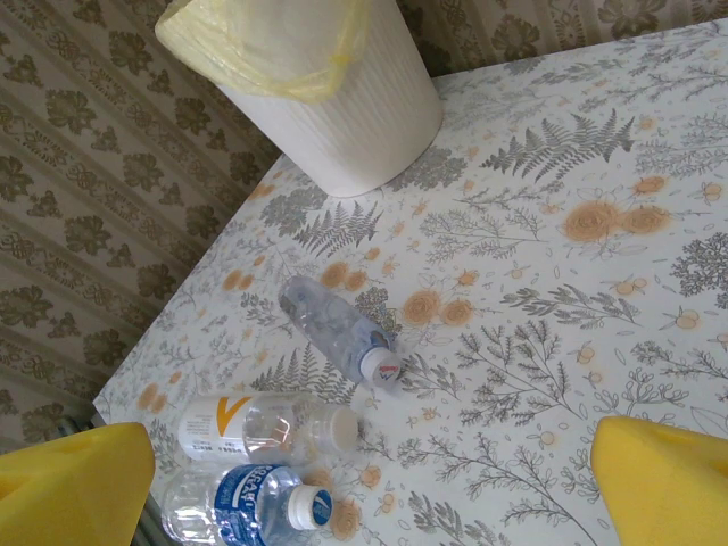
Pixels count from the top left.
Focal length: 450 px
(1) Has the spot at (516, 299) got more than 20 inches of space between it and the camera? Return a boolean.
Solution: false
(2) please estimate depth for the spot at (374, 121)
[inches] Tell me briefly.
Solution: 21.1 inches or so.
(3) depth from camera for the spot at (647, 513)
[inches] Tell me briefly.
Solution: Estimated at 3.0 inches.
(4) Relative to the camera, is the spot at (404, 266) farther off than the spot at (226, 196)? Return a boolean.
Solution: false
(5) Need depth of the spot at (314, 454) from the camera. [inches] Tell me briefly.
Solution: Around 15.2 inches.
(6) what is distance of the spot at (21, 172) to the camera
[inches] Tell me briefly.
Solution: Roughly 25.7 inches.
